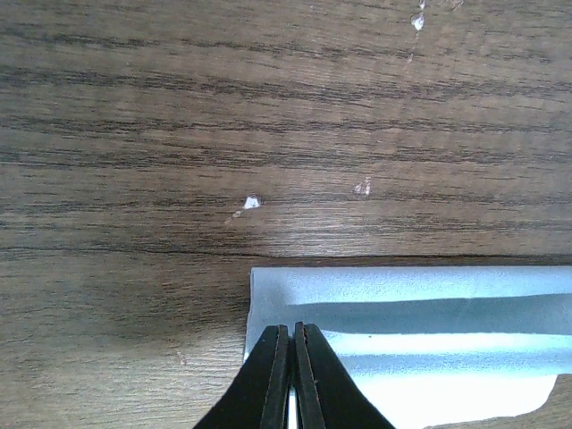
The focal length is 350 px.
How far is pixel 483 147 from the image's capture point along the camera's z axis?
111mm

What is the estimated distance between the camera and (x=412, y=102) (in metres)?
0.101

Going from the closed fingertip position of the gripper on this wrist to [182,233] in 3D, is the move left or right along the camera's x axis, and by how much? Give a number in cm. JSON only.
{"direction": "left", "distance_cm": 3.0}

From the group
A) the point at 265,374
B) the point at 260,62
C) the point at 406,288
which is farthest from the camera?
the point at 406,288

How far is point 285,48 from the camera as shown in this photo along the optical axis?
89 mm

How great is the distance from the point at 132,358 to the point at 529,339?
0.140 m

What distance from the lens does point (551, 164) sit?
119 millimetres

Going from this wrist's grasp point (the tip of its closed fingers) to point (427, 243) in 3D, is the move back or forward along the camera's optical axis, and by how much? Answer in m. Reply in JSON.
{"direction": "forward", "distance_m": 0.021}

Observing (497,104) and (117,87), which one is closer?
(117,87)

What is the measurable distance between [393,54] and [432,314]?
0.084 metres

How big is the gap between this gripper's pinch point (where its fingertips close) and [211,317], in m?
0.026

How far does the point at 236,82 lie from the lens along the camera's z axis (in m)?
0.089

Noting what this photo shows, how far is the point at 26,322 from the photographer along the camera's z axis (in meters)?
0.093

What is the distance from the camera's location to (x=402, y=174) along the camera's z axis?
4.20 inches

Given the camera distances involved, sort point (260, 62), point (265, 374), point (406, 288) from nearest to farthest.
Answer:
1. point (265, 374)
2. point (260, 62)
3. point (406, 288)

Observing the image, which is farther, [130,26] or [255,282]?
[255,282]

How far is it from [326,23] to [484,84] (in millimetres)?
53

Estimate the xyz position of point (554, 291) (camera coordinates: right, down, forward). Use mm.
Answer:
(99, 28, 129)

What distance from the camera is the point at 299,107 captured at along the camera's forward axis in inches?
3.71

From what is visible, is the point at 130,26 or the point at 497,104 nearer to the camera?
the point at 130,26

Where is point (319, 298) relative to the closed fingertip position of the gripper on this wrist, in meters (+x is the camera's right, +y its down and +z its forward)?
(0.009, -0.009, 0.014)

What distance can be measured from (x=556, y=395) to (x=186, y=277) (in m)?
0.169

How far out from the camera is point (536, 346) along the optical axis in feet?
0.434

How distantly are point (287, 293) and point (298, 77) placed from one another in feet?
0.203

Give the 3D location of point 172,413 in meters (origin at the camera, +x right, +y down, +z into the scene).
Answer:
(-0.038, 0.063, 0.111)

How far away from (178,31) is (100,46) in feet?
0.059

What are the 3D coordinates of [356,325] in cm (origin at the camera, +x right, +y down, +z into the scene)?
(2.2, 3.5, 11.4)
